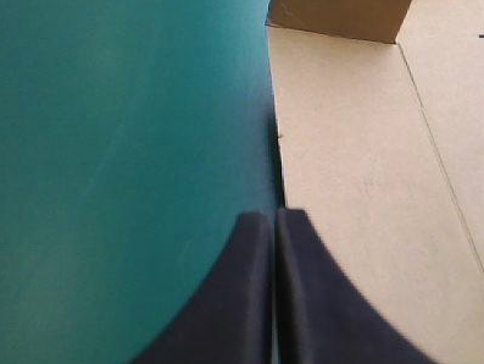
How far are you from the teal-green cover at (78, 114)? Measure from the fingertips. about 0.307 m
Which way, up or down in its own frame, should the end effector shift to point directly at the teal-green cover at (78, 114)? down
